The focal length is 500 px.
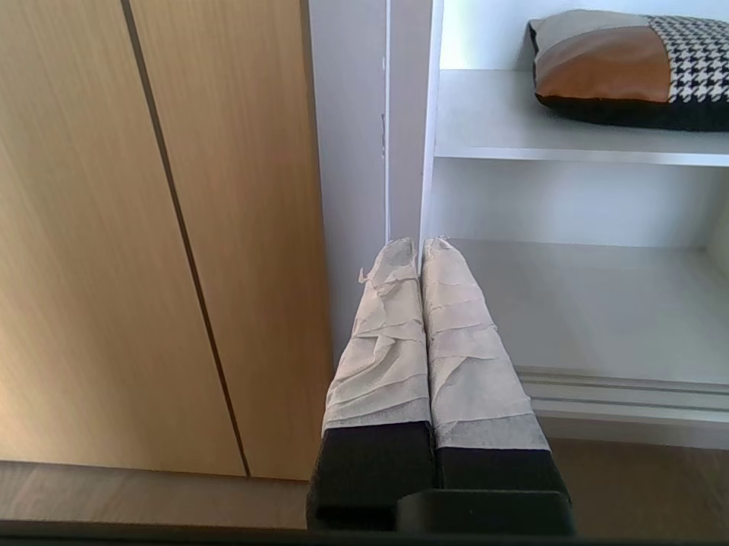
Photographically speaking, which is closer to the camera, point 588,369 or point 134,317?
point 134,317

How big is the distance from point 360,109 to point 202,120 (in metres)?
0.21

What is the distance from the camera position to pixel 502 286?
124.8cm

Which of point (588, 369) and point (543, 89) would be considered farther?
point (588, 369)

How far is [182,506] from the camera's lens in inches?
35.29

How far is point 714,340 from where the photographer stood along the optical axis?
106.6cm

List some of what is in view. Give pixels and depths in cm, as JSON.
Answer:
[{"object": "wooden door", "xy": [69, 227], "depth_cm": 61.1}]

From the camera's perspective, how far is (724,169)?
1156 mm

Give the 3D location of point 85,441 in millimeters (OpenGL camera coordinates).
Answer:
(-503, -304, -888)

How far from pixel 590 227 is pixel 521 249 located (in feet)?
0.62

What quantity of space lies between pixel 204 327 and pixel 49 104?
0.32 m

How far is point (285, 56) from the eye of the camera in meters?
0.48

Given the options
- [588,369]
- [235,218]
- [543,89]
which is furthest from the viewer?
[588,369]

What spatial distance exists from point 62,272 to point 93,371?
0.607 ft

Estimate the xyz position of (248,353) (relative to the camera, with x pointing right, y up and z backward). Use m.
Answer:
(-0.166, -0.115, -0.710)

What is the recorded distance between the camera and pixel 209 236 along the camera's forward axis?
604 millimetres

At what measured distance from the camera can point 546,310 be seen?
117.2 centimetres

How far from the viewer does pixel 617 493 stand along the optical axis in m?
0.88
